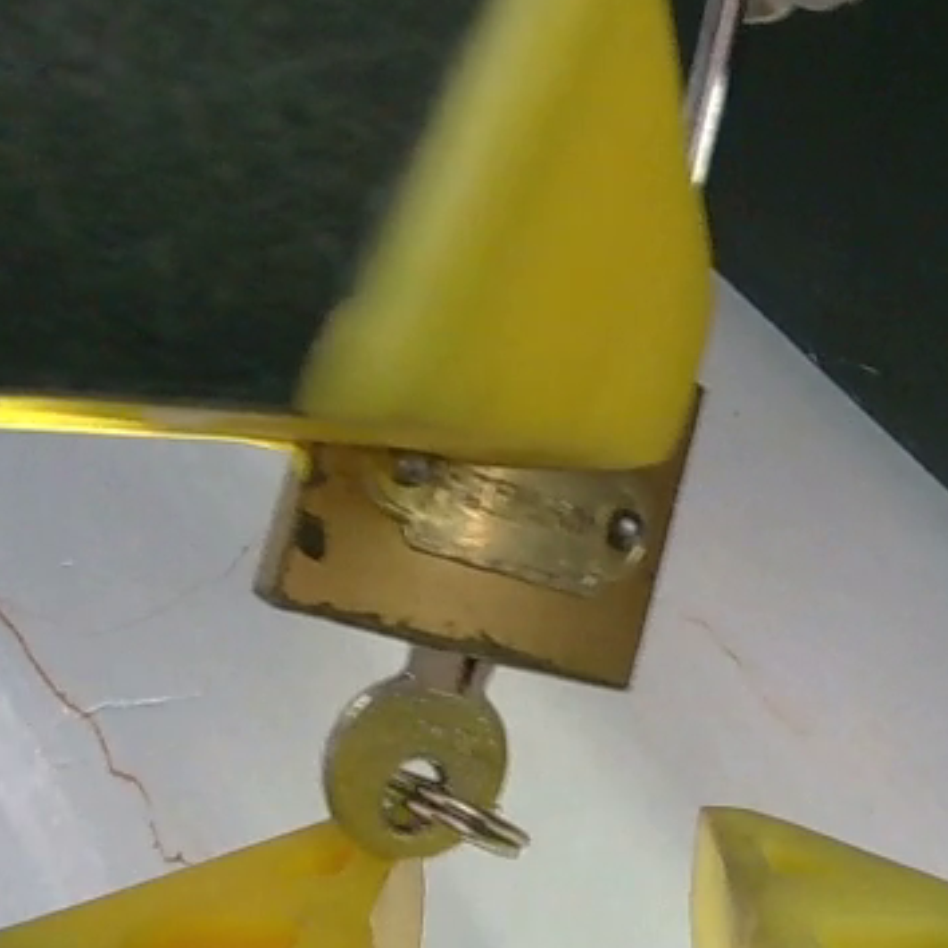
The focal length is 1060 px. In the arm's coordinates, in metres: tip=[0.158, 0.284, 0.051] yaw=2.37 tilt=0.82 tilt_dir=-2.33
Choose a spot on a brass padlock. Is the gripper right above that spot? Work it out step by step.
Brass padlock: pixel (483, 547)
Where the gripper would land: (561, 861)
Offset right in the picture ≈ -0.005 m
Offset up in the picture ≈ 0.019 m
Picture right, in the arm's axes = (cos(yaw), sin(yaw)) = (cos(2.37), sin(2.37)) = (-0.717, 0.697)
Picture up, in the arm's axes = (-sin(yaw), cos(yaw)) = (-0.697, -0.717)
Move = offset right × picture right + offset up × picture up = -0.005 × (-0.717, 0.697) + 0.019 × (-0.697, -0.717) = (-0.010, -0.017) m
Target = tip + move = (0.158, 0.284) + (-0.010, -0.017) = (0.148, 0.267) m
Distance to move = √((-0.010)² + (-0.017)²) = 0.01972 m
Lined up (within 0.02 m)? 0.01972 < 0.02, so yes
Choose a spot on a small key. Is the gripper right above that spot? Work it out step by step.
Small key: pixel (411, 764)
Where the gripper would land: (561, 861)
Offset right in the picture ≈ -0.011 m
Offset up in the picture ≈ 0.007 m
Picture right, in the arm's axes = (cos(yaw), sin(yaw)) = (cos(2.37), sin(2.37)) = (-0.717, 0.697)
Picture up, in the arm's axes = (-sin(yaw), cos(yaw)) = (-0.697, -0.717)
Move = offset right × picture right + offset up × picture up = -0.011 × (-0.717, 0.697) + 0.007 × (-0.697, -0.717) = (0.003, -0.013) m
Target = tip + move = (0.158, 0.284) + (0.003, -0.013) = (0.161, 0.271) m
Distance to move = √(0.003² + (-0.013)²) = 0.013 m
Lined up (within 0.02 m)? 0.013 < 0.02, so yes
